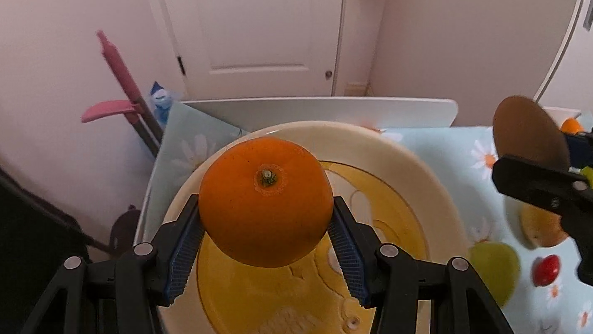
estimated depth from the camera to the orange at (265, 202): 8.2 cm
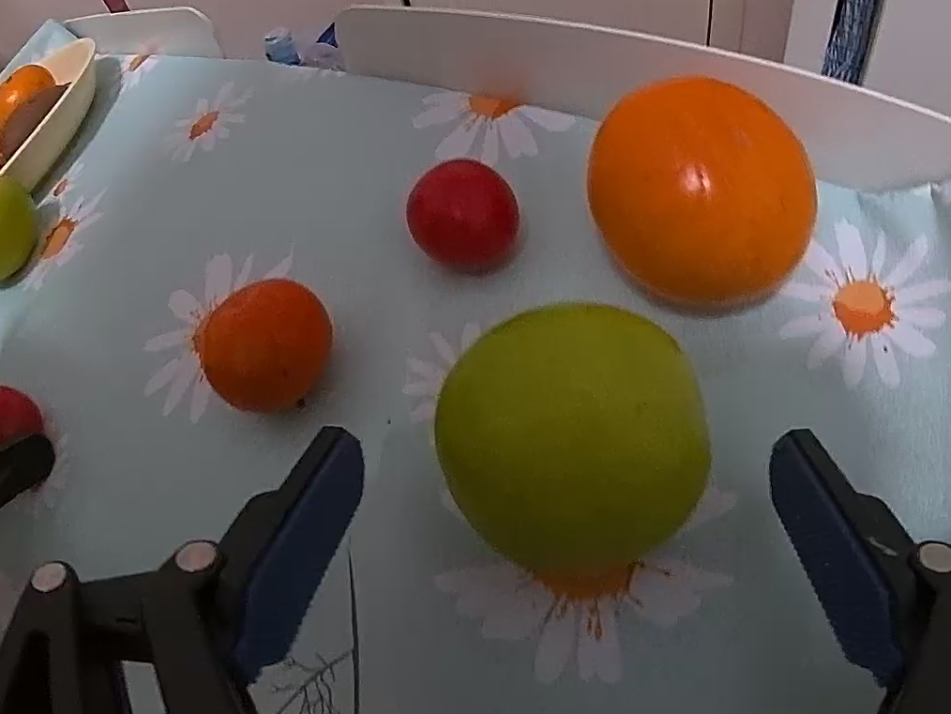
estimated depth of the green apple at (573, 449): 8.9 cm
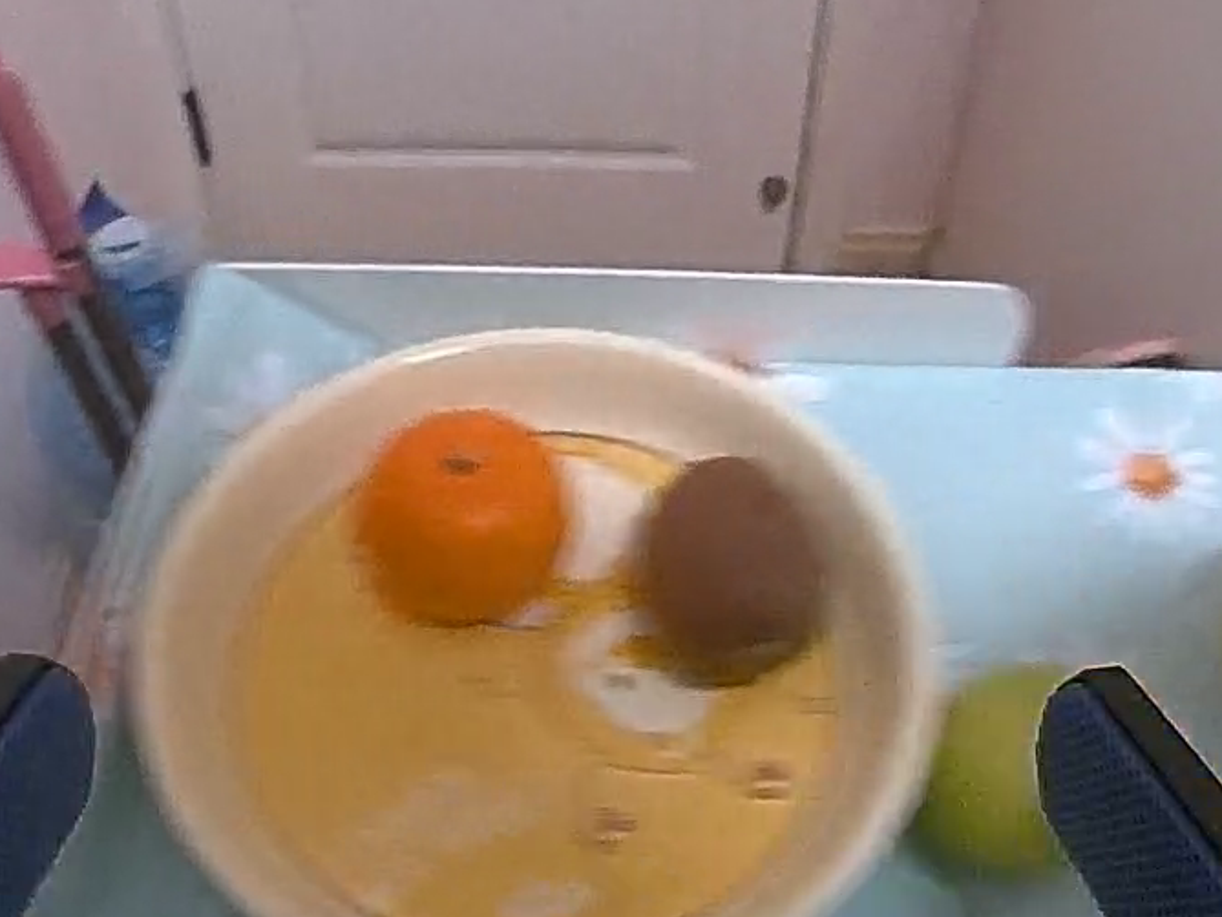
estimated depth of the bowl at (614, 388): 33.7 cm
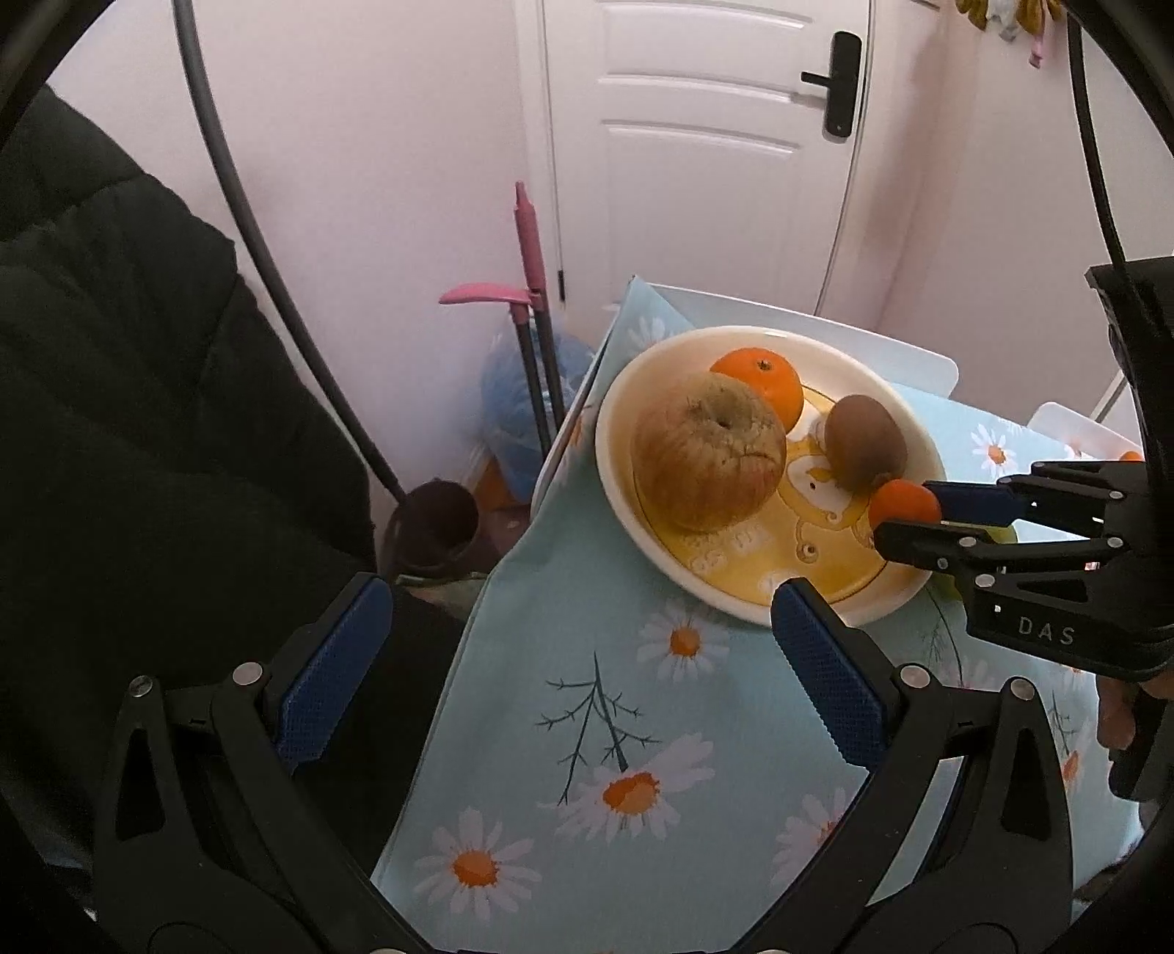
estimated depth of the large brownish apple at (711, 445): 17.0 cm
